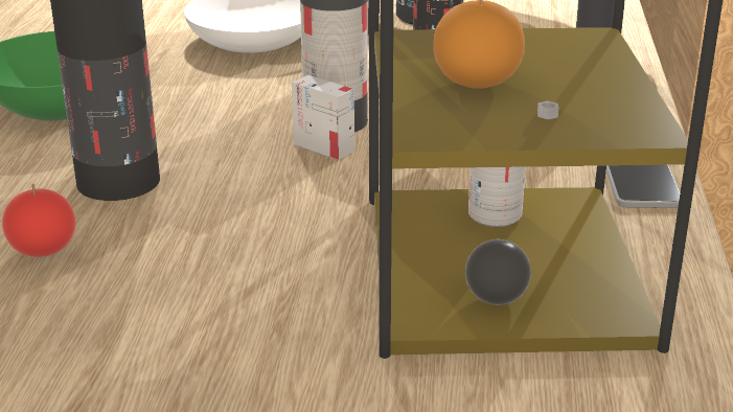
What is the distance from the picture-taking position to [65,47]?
112.1cm

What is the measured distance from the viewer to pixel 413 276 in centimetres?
103.4

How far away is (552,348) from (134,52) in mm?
503

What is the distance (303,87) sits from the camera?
1.262 m

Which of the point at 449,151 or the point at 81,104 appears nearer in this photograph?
the point at 449,151

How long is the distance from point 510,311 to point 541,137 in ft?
0.574

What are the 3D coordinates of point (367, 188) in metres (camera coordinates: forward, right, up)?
(1.213, 0.001, 0.018)

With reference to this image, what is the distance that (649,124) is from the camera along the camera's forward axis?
905 mm

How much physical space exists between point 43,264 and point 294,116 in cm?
34.3

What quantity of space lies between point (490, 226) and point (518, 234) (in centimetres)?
2.9

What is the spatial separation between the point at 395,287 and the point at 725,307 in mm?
292

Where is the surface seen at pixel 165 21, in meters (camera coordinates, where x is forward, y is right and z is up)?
(1.674, -0.293, 0.269)

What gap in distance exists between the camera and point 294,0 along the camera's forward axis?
163.7cm

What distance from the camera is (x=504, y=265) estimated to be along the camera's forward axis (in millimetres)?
959

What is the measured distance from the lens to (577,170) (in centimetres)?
124.9

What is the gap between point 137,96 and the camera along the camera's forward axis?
115.4 centimetres

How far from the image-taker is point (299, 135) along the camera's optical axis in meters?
1.296

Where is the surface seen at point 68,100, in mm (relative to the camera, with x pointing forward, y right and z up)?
(1154, -300, 106)

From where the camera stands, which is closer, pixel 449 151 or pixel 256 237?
pixel 449 151

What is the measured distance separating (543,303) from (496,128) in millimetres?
181
